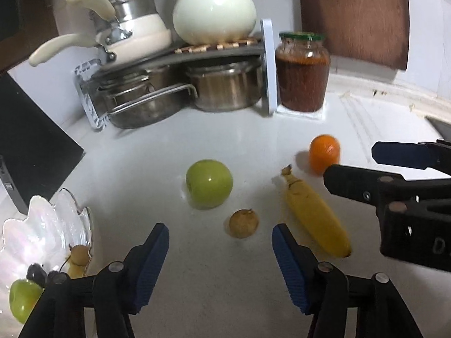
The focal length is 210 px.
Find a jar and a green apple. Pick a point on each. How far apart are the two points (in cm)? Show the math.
Jar: at (302, 57), depth ≈ 27.5 cm
Green apple: at (208, 180), depth ≈ 19.3 cm
Offset in the image plane ≈ 24.0 cm
Depth offset = 27.5 - 19.3 = 8.2 cm
Straight-line distance = √(offset in the image plane² + depth offset²) = √(24.0² + 8.2²) = 25.4 cm
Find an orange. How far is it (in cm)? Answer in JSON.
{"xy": [324, 153], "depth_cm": 20.5}
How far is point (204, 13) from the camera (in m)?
0.263
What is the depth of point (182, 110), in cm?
42.2
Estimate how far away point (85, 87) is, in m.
0.345
